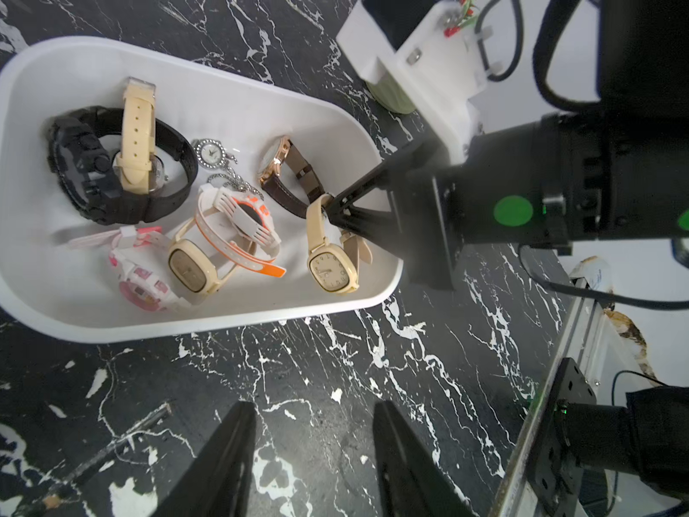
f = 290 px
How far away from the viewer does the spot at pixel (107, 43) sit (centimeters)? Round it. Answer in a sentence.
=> Seen from the camera, the spot at pixel (107, 43) lies at a depth of 15 cm.
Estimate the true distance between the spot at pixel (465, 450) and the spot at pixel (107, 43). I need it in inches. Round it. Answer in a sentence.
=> The vector from the spot at pixel (465, 450) to the spot at pixel (107, 43) has a length of 16 in.
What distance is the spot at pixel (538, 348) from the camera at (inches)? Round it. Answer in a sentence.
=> In camera coordinates, the spot at pixel (538, 348) has a depth of 17 in.
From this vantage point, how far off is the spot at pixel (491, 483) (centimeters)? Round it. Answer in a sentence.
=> The estimated depth of the spot at pixel (491, 483) from the camera is 31 cm.
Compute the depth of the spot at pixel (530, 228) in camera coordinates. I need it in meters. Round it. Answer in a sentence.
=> Measured from the camera, the spot at pixel (530, 228) is 0.14 m away.
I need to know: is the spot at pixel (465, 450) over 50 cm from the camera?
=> No
